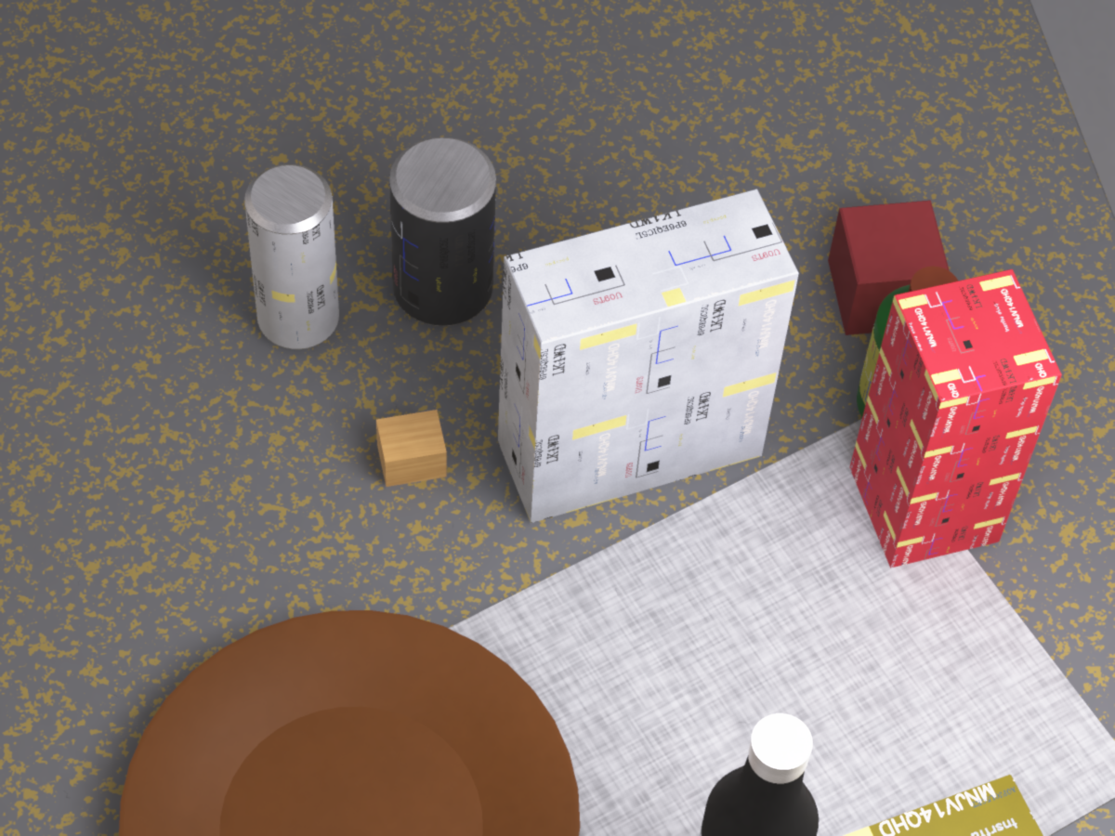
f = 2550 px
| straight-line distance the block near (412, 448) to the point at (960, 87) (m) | 0.50 |
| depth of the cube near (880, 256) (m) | 1.64 |
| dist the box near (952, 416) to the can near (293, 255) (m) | 0.42 |
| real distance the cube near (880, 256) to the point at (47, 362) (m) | 0.54 |
